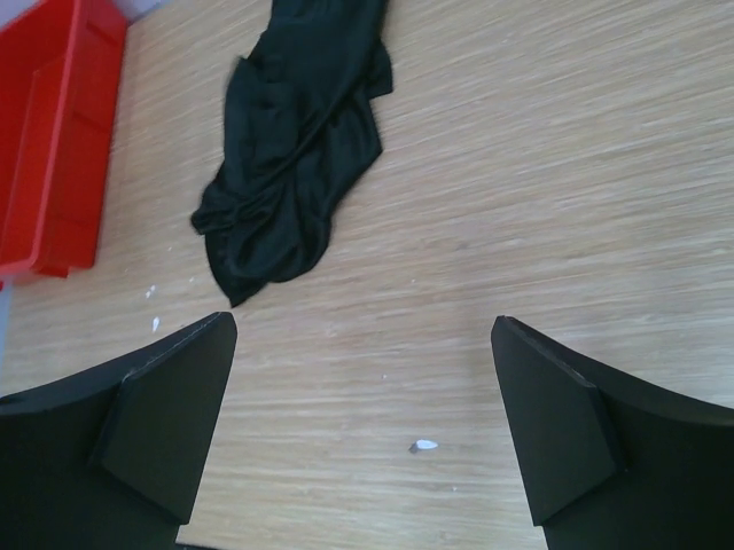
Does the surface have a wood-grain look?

Yes, it does.

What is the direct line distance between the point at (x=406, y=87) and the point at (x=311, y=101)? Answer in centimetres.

9.3 centimetres

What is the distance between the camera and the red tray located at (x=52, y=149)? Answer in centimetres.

55.3 centimetres

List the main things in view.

Dark cloth, red container, wood-look surface, two dark gripper fingers

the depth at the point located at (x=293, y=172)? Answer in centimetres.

42.7 centimetres

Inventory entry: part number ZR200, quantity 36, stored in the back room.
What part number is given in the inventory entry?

The part number is ZR200.

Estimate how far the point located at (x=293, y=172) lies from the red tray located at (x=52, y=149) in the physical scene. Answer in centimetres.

35.0 centimetres

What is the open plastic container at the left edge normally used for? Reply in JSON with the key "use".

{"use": "holding or storing items"}

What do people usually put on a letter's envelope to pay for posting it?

A postage stamp

